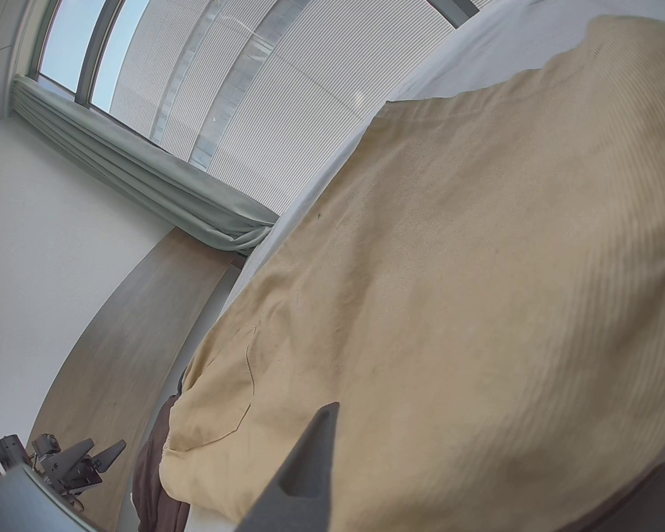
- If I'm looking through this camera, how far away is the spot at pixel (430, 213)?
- About 0.108 metres.
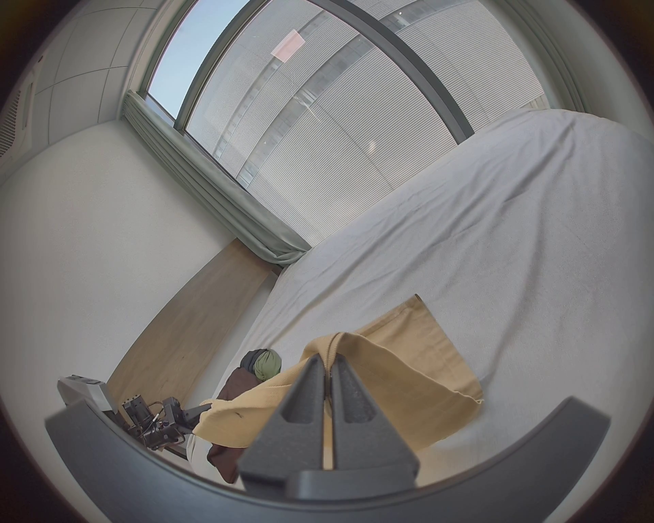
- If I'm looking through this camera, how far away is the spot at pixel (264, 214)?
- About 1.244 metres.
